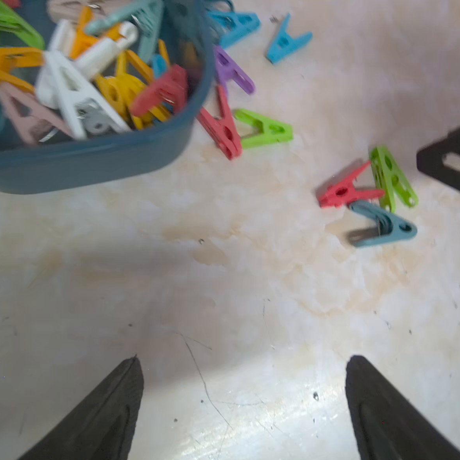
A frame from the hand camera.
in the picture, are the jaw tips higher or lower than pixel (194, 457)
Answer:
higher
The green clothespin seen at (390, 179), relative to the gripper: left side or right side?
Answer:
right
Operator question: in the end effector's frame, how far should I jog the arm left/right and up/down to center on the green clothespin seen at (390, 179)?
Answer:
right: 12.8 cm / up: 2.2 cm
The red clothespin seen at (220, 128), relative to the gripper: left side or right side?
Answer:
left
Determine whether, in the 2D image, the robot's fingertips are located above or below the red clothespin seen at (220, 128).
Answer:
below
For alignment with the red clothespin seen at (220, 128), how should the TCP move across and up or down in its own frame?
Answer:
left: 1.3 cm / up: 6.2 cm
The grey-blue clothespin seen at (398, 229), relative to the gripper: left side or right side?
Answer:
right
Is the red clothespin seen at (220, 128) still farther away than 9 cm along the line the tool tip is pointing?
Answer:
yes
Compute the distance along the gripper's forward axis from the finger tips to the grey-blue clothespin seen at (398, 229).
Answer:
12.1 cm
